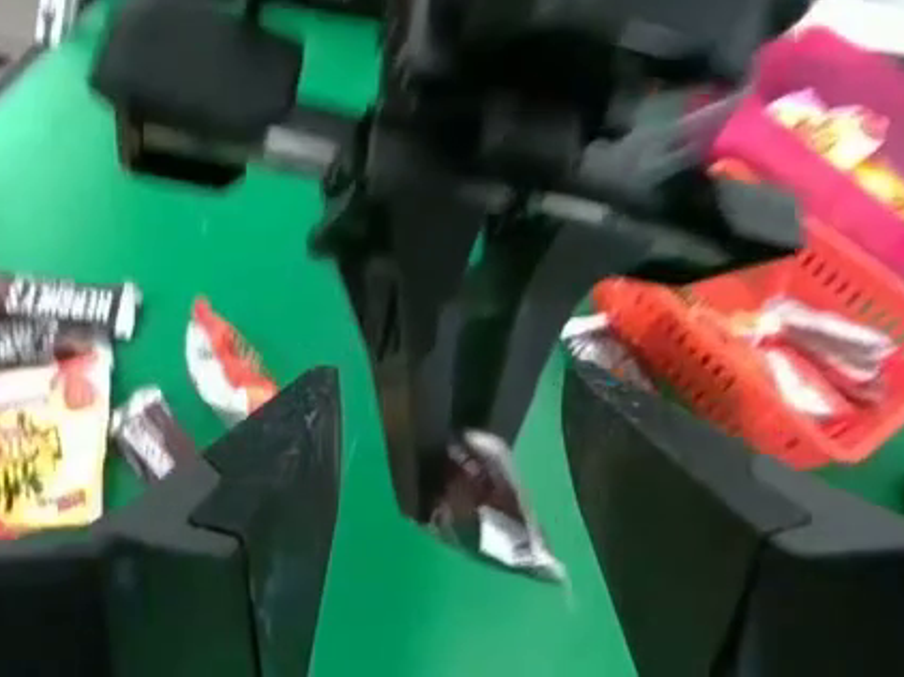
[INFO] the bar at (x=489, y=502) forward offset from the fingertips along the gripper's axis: 1.3 inches.
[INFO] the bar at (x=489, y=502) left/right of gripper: Right.
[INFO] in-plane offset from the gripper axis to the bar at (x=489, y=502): Right: 0.5 inches; down: 1.7 inches.
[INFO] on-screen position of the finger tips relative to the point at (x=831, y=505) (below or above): Above.
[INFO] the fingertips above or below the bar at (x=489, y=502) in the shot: Above.
